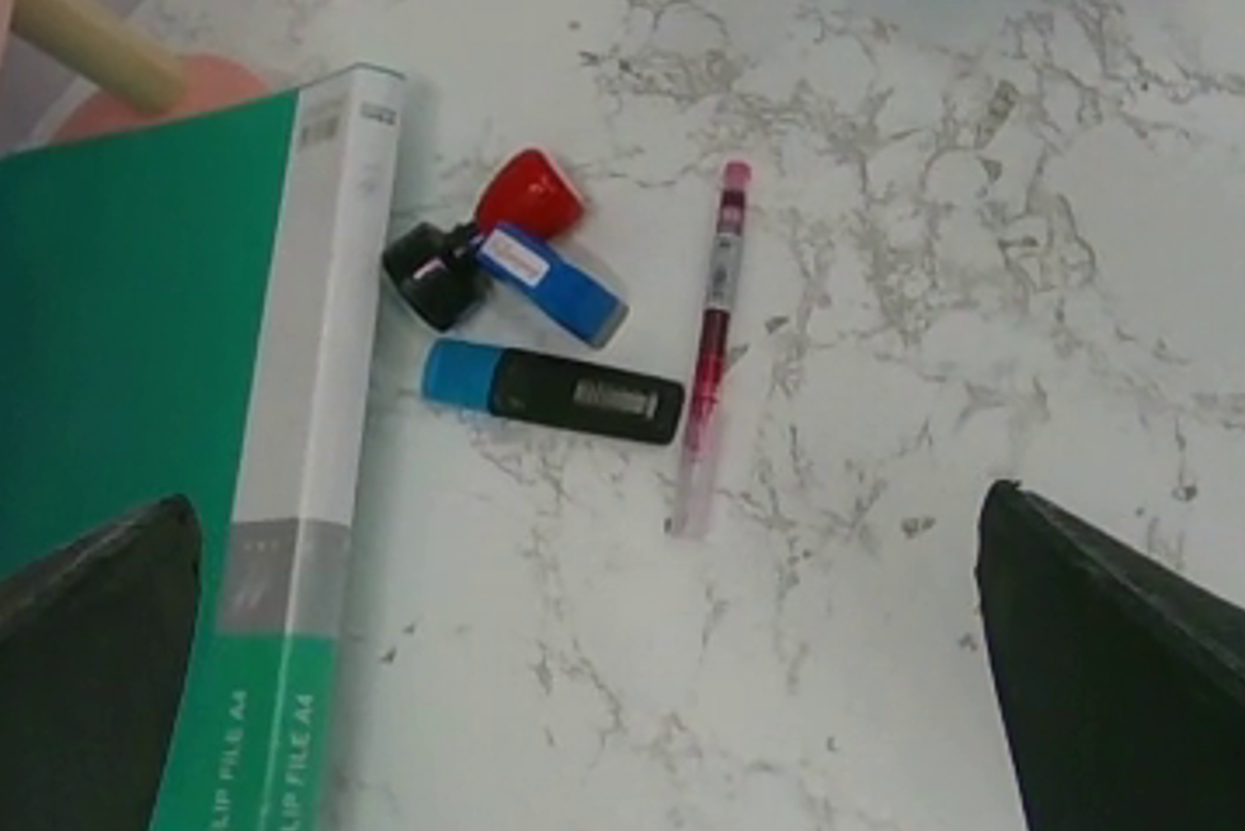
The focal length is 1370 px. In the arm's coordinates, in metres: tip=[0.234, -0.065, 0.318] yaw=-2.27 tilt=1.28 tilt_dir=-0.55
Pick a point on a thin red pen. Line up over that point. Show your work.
Thin red pen: at (711, 342)
Spot straight below the gripper: (1069, 745)
Gap right in the picture ≈ -0.105 m
Gap up in the picture ≈ 0.144 m
Picture right, in the arm's axes = (cos(yaw), sin(yaw)) = (cos(-2.27), sin(-2.27)) = (-0.644, -0.765)
Picture up, in the arm's axes = (-sin(yaw), cos(yaw)) = (0.765, -0.644)
Move = gap right × picture right + gap up × picture up = -0.105 × (-0.644, -0.765) + 0.144 × (0.765, -0.644) = (0.178, -0.012) m
Target = tip + move = (0.234, -0.065) + (0.178, -0.012) = (0.412, -0.077) m
Distance to move = √(0.178² + (-0.012)²) = 0.178 m
Lined up before moving (within 0.02 m)? 0.178 ≥ 0.02, so no
